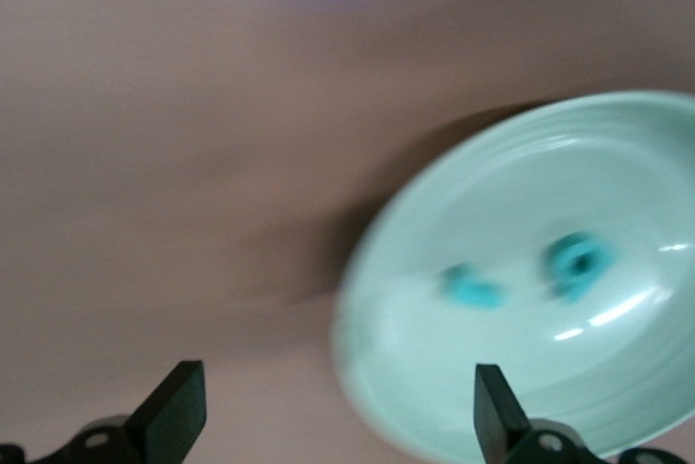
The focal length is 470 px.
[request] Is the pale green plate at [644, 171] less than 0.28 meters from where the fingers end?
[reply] Yes
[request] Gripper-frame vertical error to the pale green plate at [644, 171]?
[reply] Up by 0.069 meters
